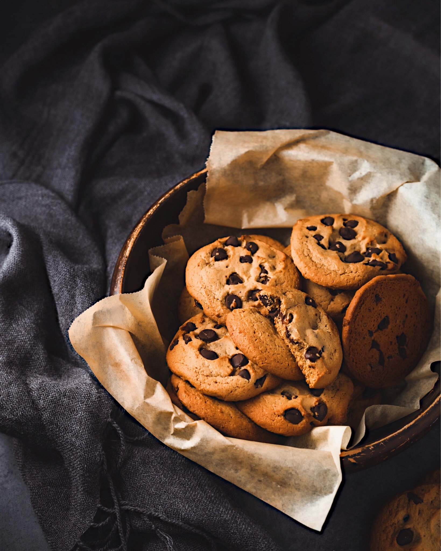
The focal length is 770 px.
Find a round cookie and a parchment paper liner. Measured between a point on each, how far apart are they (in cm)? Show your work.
Round cookie: pixel (237, 274), depth ≈ 45.9 cm
Parchment paper liner: pixel (251, 204), depth ≈ 50.7 cm
Difference across the image ≈ 4.7 cm
Depth difference = 50.7 - 45.9 = 4.8 cm
Straight-line distance = sqrt(difference across the image^2 + depth difference^2) = sqrt(4.7^2 + 4.8^2) = 6.7 cm
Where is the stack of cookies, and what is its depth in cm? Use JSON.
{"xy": [296, 329], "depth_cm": 42.9}
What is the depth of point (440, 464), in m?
0.496
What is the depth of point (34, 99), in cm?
59.2
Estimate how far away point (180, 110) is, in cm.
57.7
